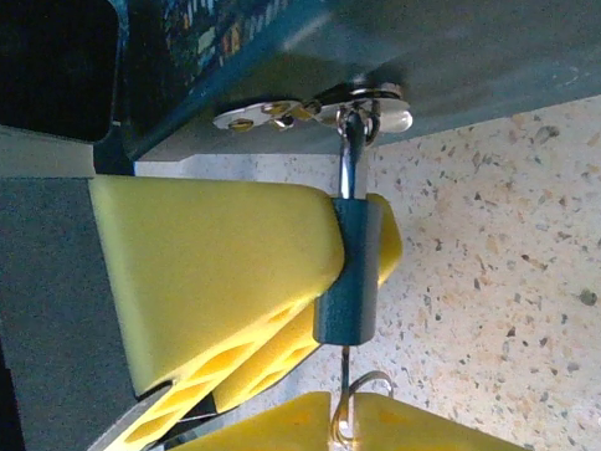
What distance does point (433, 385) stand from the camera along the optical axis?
14.3cm

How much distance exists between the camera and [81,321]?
0.079m

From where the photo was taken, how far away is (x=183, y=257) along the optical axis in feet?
0.249

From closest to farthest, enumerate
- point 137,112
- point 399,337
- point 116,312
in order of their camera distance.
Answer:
point 116,312 < point 137,112 < point 399,337

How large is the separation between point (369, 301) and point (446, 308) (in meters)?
0.061

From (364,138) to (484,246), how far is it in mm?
56

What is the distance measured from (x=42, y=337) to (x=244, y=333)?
0.035m

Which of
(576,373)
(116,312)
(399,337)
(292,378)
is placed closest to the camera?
(116,312)

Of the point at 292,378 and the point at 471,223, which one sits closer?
the point at 471,223

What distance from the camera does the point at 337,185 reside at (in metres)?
0.186

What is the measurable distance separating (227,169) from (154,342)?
230mm

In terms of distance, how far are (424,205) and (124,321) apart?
0.311 ft

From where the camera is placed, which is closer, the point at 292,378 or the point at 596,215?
the point at 596,215

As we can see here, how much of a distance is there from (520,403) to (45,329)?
10.5 cm

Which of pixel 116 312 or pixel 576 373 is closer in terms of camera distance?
pixel 116 312

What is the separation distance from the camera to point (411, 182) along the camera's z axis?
0.482 feet

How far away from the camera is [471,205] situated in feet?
0.414

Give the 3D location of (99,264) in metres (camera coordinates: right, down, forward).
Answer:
(-0.031, 0.006, 0.077)

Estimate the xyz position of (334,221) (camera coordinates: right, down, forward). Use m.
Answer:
(0.006, -0.001, 0.084)

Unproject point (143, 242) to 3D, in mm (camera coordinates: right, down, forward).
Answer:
(-24, 3, 75)

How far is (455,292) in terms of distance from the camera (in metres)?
0.133

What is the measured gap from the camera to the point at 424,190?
0.142m

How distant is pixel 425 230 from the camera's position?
14.3 cm
